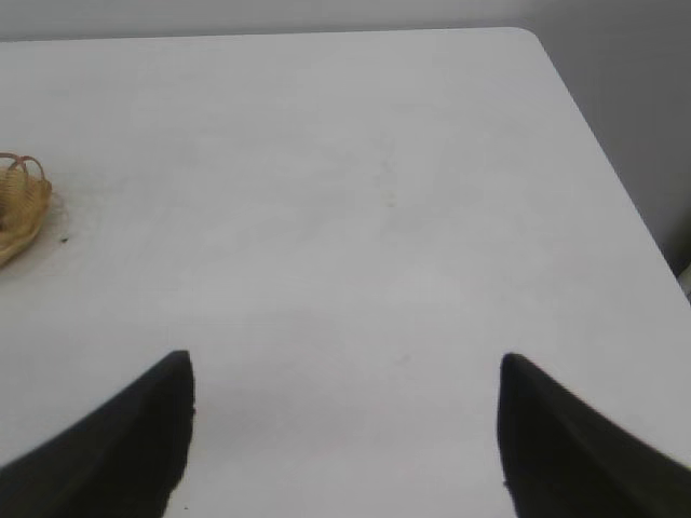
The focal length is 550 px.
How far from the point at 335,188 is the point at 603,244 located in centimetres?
22.3

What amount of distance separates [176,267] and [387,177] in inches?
7.68

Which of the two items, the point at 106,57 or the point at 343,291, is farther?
the point at 106,57

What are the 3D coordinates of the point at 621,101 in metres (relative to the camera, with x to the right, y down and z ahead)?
(0.351, -0.188, 0.726)

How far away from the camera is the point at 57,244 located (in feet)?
1.434

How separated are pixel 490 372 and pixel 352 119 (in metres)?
0.289

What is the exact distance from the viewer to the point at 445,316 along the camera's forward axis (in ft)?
1.310

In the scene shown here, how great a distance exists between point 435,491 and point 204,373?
162mm

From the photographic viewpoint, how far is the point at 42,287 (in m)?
0.410

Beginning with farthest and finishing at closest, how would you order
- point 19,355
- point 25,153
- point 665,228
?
point 665,228 > point 25,153 > point 19,355

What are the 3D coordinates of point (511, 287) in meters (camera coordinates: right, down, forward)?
(0.121, 0.030, 0.417)

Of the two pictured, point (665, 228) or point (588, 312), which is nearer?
point (588, 312)

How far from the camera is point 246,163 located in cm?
50.1

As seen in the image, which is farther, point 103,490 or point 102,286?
point 102,286

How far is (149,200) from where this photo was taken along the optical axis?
468 mm

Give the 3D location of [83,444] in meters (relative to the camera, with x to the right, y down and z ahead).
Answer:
(-0.040, 0.029, 0.084)

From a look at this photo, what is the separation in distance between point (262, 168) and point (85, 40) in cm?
30.3

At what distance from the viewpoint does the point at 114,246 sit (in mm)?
436

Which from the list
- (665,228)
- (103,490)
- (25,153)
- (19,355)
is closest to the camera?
(103,490)

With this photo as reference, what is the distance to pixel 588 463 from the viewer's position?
83 millimetres

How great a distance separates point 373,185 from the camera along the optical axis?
48.7 centimetres

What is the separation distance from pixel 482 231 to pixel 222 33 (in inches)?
15.77

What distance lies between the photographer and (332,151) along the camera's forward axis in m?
0.515
